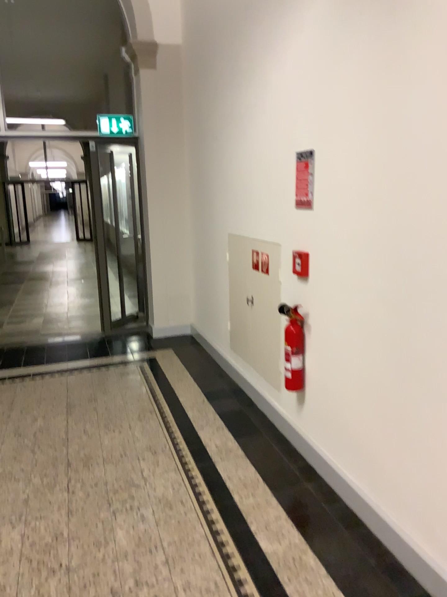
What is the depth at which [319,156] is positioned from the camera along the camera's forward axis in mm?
2533

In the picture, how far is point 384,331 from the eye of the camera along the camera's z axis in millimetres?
2104

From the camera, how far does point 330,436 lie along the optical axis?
8.63ft

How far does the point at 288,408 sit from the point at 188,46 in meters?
3.76

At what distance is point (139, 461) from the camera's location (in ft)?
9.67

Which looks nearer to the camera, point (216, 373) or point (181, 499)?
point (181, 499)

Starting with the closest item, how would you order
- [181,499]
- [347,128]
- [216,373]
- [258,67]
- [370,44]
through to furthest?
[370,44]
[347,128]
[181,499]
[258,67]
[216,373]

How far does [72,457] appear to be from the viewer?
3.02 meters

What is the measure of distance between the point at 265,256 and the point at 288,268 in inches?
15.1

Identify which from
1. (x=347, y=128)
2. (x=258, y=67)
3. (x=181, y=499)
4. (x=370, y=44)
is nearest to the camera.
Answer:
(x=370, y=44)

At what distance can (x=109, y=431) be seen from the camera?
3.35 m

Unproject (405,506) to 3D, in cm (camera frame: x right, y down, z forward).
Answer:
(75, 88, 202)

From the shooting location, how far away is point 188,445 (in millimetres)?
3125

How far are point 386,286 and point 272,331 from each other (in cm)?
129

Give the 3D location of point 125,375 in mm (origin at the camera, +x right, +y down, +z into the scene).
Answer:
(-869, 748, 4422)

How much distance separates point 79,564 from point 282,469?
1210 mm

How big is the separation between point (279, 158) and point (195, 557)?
218 centimetres

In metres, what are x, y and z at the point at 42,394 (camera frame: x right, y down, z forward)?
(-1.48, 0.84, 4.04)

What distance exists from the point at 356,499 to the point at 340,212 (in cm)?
139

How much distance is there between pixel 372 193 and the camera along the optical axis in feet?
6.92

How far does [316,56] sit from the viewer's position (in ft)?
8.00

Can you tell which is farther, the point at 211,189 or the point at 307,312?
the point at 211,189

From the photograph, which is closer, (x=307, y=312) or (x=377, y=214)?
(x=377, y=214)
